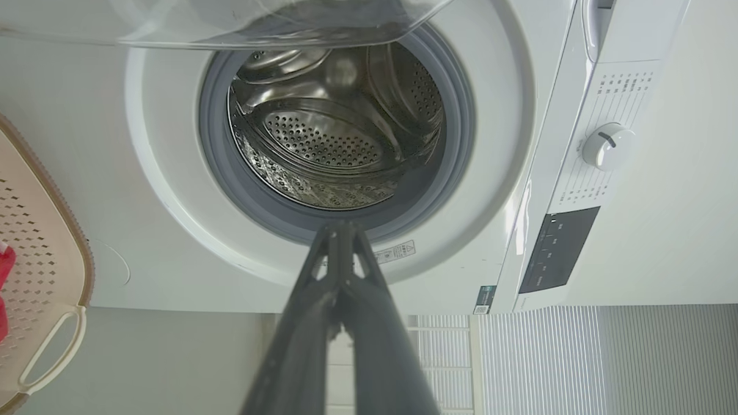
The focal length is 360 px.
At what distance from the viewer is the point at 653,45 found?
401 millimetres

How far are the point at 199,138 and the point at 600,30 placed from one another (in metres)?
0.481

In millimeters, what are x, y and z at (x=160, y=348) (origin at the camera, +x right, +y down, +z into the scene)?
(-541, 367, 891)

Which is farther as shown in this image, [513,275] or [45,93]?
[513,275]

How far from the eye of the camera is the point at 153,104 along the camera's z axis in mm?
433

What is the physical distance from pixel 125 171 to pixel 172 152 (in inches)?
2.78

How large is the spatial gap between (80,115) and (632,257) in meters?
0.838

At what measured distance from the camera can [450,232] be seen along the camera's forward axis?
0.544 m

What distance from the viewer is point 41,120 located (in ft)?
1.402

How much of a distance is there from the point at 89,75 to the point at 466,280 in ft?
1.907

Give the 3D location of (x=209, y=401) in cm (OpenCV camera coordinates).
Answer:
(-52.3, 63.7, 113.4)

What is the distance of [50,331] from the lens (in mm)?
423

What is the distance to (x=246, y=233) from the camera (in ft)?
1.798

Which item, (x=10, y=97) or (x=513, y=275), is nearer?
(x=10, y=97)

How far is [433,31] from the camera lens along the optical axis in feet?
1.316

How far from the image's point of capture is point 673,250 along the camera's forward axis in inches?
23.71

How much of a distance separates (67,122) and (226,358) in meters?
1.086

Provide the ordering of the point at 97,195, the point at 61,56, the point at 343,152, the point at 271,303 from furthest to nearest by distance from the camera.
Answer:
1. the point at 343,152
2. the point at 271,303
3. the point at 97,195
4. the point at 61,56

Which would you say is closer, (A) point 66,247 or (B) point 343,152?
(A) point 66,247

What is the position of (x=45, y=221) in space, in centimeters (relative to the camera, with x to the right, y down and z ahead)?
(-42.0, 1.7, 43.3)

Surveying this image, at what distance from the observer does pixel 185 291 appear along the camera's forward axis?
59.5 cm

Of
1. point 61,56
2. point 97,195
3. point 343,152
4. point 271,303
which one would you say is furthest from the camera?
point 343,152

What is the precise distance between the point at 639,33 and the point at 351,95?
0.543 meters
